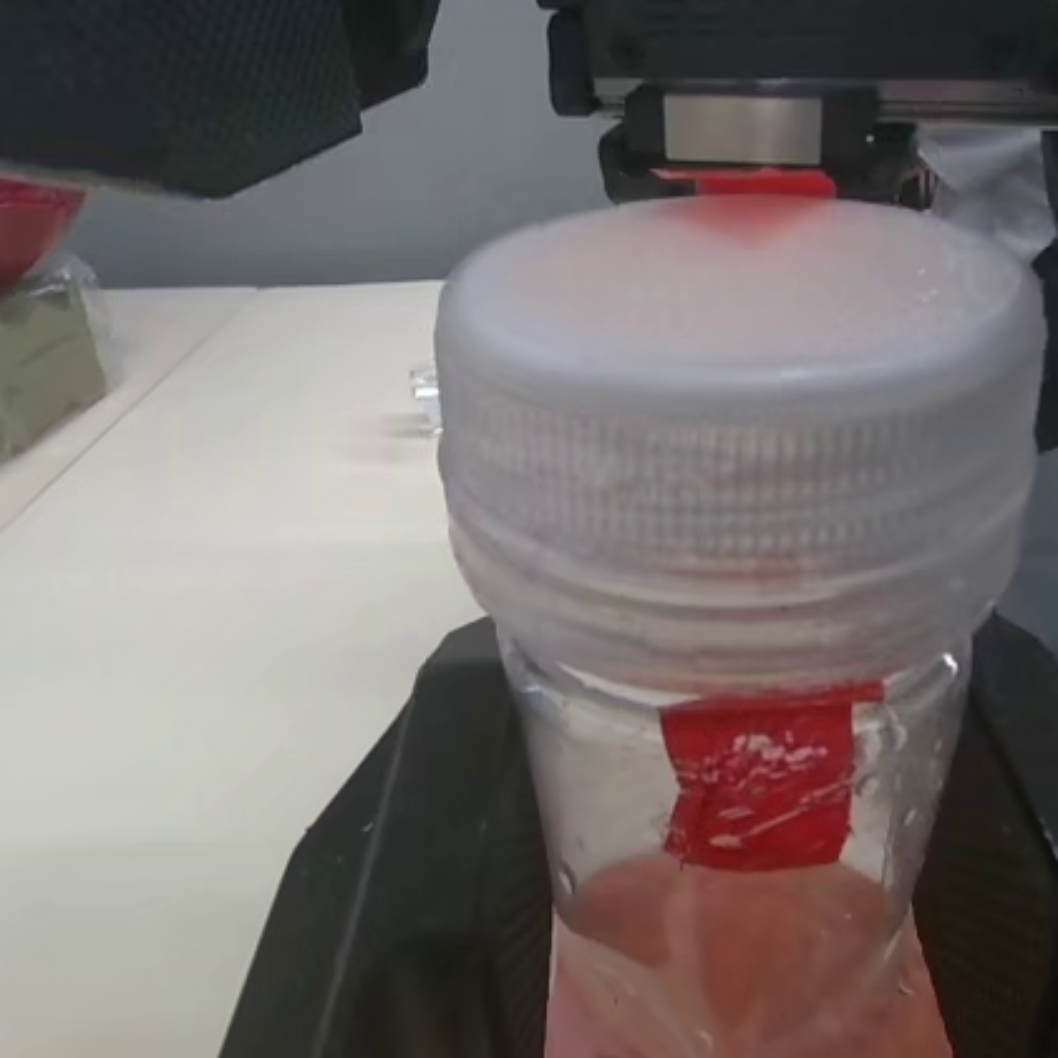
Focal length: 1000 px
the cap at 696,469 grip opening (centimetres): 3.4
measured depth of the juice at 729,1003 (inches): 2.9
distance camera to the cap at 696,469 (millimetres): 50
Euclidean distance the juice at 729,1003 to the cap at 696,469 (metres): 0.044
